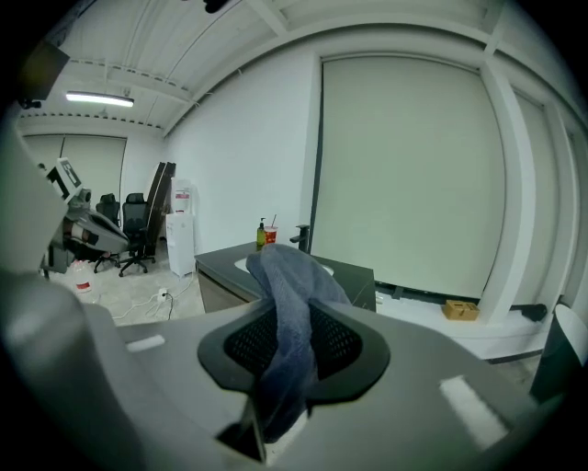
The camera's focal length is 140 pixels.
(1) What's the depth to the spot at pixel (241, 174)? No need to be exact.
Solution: 110 cm.
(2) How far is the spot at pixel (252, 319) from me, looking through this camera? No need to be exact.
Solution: 7 cm.
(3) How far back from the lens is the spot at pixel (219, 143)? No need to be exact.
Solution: 120 cm.
